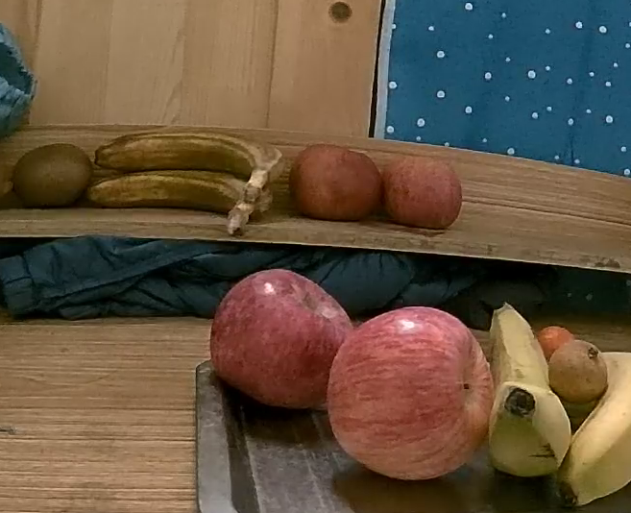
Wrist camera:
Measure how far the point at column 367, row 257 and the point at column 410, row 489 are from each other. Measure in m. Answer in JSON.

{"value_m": 0.284}

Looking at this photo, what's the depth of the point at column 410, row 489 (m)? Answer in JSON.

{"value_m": 0.252}

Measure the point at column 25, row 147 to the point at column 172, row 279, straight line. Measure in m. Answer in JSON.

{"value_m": 0.177}

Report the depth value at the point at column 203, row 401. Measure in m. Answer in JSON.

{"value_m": 0.289}

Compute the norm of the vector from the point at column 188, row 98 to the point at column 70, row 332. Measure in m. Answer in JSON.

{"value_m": 0.257}

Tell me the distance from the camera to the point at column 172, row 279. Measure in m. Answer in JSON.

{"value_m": 0.498}

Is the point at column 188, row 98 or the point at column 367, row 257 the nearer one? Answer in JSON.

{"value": "point at column 367, row 257"}

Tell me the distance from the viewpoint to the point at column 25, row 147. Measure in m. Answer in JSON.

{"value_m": 0.544}

